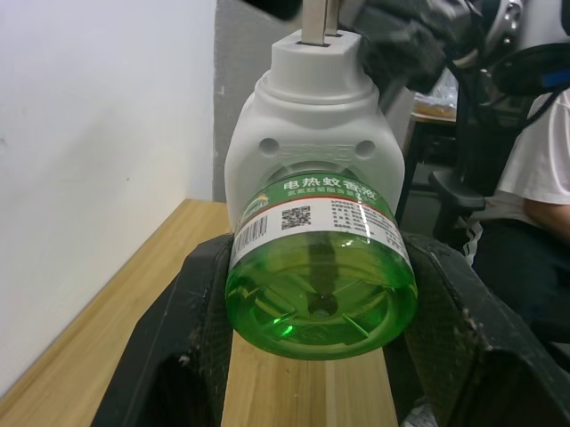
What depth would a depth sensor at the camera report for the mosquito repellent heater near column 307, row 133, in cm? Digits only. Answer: 9.5
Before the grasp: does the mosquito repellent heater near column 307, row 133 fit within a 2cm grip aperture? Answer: No.
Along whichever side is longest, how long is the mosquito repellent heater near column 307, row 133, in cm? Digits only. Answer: 7.8
